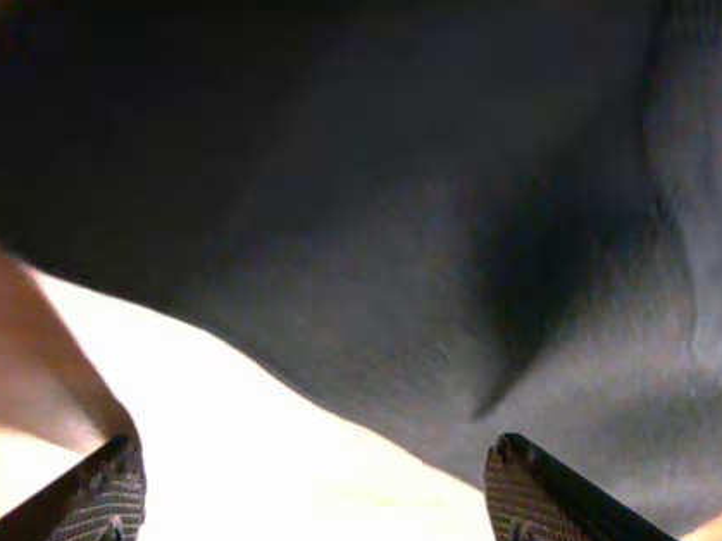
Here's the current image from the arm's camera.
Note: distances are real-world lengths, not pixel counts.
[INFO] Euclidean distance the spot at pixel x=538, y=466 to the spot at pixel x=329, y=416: 4.0 cm
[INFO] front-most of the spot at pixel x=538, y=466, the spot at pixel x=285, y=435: the spot at pixel x=538, y=466
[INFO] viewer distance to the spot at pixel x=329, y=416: 10.7 cm
